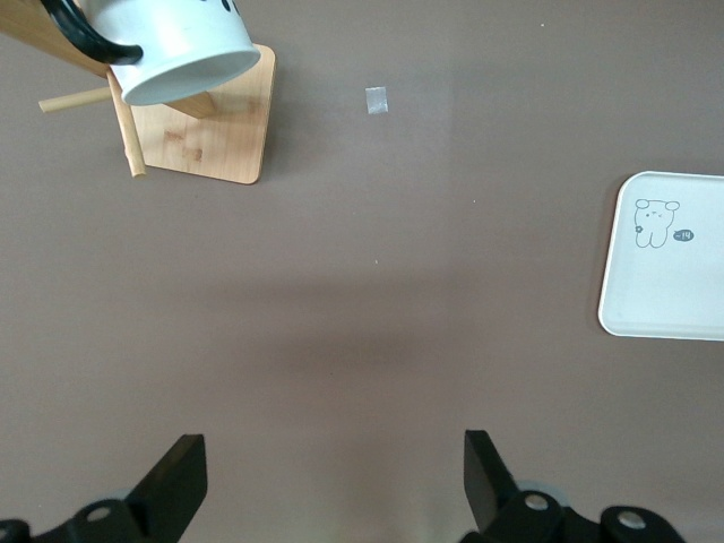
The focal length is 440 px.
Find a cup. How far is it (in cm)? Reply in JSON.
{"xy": [170, 50], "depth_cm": 24.9}
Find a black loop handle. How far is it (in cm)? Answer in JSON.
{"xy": [119, 51], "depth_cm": 23.9}
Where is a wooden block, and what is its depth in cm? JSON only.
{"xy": [220, 146], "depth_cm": 53.0}
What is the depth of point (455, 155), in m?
0.548
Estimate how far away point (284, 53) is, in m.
0.519
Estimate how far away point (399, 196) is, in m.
0.556
